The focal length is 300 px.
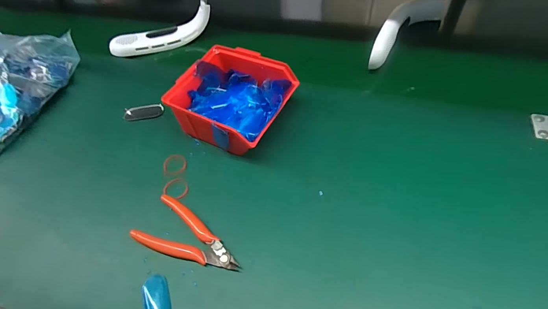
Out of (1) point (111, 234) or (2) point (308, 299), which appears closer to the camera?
(2) point (308, 299)

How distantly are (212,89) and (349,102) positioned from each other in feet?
0.631

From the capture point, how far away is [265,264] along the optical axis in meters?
0.304

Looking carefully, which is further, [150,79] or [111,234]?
[150,79]

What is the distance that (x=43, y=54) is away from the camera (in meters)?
0.477

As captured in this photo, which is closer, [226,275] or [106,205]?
[226,275]

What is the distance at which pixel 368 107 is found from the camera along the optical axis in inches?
16.21

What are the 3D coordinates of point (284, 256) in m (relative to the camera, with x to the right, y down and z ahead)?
(0.011, 0.107, 0.310)

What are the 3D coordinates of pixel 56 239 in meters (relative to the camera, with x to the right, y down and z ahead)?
(-0.249, 0.097, 0.339)

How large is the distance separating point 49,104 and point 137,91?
0.454ft

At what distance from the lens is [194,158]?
1.272 feet

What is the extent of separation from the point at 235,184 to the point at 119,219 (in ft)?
0.454

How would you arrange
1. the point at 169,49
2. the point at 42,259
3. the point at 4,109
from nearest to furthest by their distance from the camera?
the point at 42,259, the point at 4,109, the point at 169,49

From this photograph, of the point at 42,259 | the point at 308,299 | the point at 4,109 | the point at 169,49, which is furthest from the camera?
the point at 169,49

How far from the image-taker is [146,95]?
482 mm

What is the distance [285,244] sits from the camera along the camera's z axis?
31.9 cm

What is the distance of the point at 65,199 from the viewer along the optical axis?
0.373 meters

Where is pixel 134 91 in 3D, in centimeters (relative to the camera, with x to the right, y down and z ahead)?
(-22.4, -10.1, 47.4)

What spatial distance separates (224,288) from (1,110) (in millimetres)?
429

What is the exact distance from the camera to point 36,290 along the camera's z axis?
0.319 metres

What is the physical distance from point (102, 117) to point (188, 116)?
167 millimetres

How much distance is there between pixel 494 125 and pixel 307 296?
1.042 ft

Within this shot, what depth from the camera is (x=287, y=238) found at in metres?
0.323
